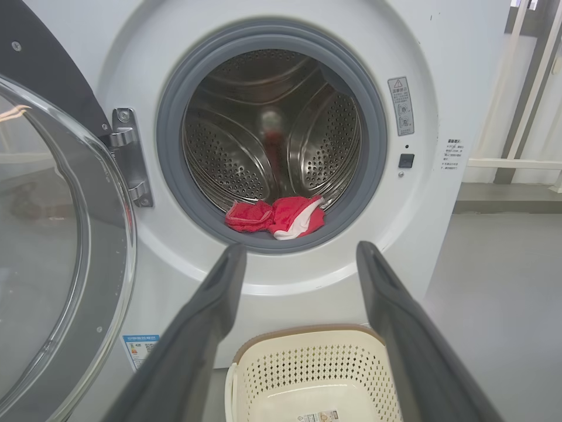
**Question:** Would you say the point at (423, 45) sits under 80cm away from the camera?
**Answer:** Yes.

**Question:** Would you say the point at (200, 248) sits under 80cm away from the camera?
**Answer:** Yes.

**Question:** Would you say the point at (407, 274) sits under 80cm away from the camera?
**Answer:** Yes.

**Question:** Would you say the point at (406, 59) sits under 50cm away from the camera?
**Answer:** Yes.

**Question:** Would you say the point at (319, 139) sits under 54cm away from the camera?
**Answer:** No.

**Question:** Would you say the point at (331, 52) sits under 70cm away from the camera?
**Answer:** Yes.

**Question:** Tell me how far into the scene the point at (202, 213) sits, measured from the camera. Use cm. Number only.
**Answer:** 47.1

